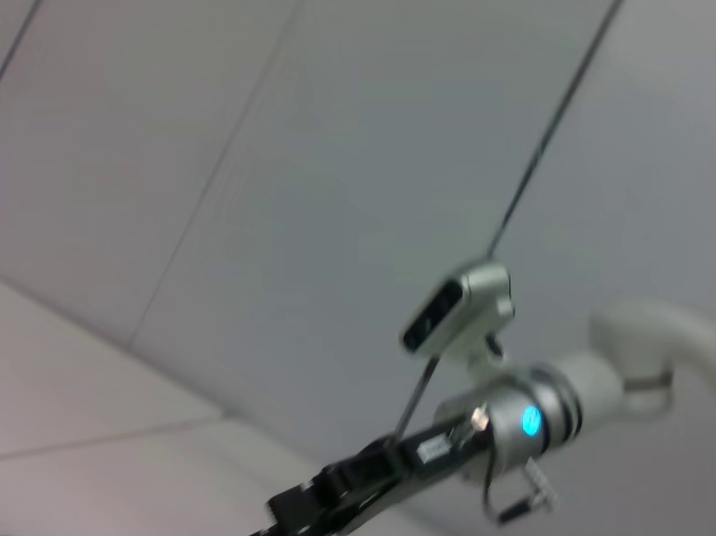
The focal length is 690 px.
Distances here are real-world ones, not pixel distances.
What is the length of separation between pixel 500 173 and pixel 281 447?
426mm

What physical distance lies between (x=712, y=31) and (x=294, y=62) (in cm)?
51.0

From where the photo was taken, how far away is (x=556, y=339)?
0.83 meters

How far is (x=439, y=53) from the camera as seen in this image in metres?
0.89

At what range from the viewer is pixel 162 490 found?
0.58 metres

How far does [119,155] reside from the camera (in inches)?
38.11

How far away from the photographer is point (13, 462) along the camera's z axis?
511mm

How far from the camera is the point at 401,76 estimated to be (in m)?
0.90

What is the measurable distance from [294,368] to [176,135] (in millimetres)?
359

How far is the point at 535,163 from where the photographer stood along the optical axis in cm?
85.3

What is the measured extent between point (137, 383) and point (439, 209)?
1.380 ft

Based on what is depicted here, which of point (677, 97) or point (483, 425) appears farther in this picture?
point (677, 97)

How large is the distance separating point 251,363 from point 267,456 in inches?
6.09

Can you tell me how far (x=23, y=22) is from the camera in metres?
1.01

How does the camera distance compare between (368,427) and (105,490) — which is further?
(368,427)

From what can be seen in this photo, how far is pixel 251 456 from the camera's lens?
2.474ft

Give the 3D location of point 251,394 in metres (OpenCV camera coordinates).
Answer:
(-0.137, 0.163, 0.896)

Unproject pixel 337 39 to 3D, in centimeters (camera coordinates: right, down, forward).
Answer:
(-2.7, -30.1, 91.8)

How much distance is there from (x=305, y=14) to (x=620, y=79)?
40.9 centimetres

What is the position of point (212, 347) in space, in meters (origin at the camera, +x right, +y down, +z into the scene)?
(-0.190, 0.104, 0.913)

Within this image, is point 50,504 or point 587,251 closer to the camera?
point 50,504
